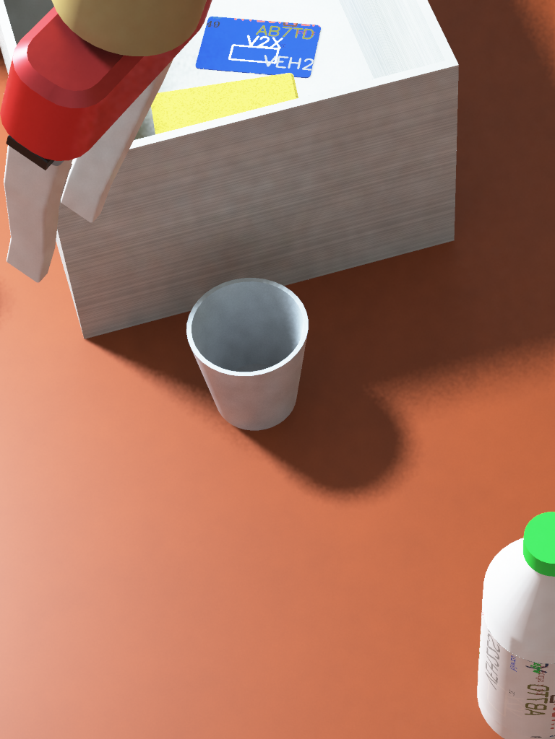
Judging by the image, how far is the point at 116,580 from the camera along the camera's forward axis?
1154mm

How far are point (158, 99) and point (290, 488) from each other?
1.060ft

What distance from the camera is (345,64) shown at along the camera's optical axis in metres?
1.387

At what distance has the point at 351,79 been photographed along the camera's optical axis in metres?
1.378

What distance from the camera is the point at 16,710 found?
110.8 centimetres

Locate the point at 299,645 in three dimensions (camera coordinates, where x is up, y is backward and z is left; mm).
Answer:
(-164, -1121, -13)

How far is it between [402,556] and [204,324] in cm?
19.0

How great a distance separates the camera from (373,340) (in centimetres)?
124.6

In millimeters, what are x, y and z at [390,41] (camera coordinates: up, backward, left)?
(224, -1290, -77)

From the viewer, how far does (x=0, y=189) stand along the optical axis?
4.401ft

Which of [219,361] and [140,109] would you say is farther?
[219,361]

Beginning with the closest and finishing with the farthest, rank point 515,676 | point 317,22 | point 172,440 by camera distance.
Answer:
point 515,676
point 172,440
point 317,22

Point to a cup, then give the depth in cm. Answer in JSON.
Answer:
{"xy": [250, 343], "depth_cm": 122.2}

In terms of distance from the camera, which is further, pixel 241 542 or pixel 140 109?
pixel 241 542

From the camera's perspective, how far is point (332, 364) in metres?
1.237

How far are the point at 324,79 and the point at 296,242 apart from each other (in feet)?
0.617

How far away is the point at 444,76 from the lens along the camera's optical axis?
1.156m

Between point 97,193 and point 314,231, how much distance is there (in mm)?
386
